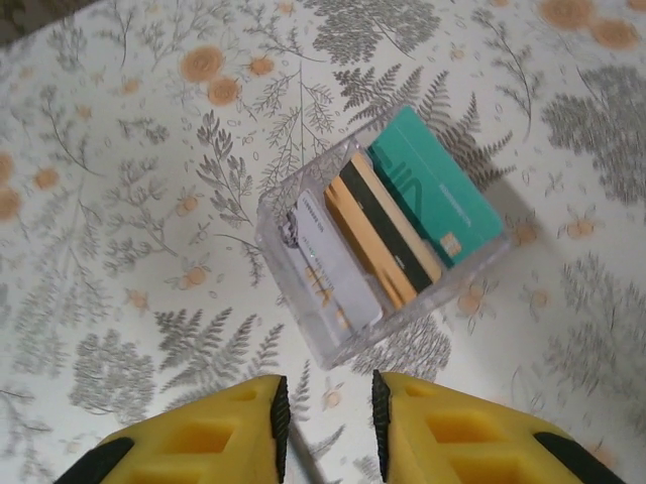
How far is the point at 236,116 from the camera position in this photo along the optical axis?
12.57 inches

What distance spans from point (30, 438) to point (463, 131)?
360 mm

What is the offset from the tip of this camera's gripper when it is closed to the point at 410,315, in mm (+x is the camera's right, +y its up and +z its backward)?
(48, -8, -138)

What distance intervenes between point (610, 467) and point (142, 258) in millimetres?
315

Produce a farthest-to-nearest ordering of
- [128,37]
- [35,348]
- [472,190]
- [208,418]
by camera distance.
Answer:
[128,37] > [35,348] > [472,190] > [208,418]

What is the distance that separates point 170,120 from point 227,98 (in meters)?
0.052

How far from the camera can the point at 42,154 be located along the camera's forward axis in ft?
1.094

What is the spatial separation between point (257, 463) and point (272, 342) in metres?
0.193

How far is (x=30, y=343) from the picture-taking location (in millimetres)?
276

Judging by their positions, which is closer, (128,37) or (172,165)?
(172,165)

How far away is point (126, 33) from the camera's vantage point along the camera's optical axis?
1.216 ft

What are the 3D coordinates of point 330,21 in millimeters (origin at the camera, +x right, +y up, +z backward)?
(4, 192, -341)

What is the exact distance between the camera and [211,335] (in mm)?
261

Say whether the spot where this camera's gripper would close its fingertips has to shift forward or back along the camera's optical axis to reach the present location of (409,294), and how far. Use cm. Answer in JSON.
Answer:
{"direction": "forward", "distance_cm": 11.6}

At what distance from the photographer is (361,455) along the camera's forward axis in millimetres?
225

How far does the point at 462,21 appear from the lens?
0.321 metres

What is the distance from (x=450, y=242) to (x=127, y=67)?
32.9 cm

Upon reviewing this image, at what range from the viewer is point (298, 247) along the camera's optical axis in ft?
0.804

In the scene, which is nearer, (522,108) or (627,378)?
(627,378)

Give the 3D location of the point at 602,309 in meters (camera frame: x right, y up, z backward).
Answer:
(0.166, -0.040, -0.234)

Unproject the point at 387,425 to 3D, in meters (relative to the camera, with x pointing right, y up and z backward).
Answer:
(0.012, -0.036, -0.078)

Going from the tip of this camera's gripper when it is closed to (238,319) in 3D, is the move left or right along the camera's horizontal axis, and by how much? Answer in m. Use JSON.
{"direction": "left", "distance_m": 0.059}

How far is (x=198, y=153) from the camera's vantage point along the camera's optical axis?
1.022 feet

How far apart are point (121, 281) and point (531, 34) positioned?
0.366 m

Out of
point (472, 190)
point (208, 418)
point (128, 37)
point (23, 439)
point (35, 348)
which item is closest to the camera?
point (208, 418)

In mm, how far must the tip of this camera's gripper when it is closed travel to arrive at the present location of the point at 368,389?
154

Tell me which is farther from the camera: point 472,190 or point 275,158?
point 275,158
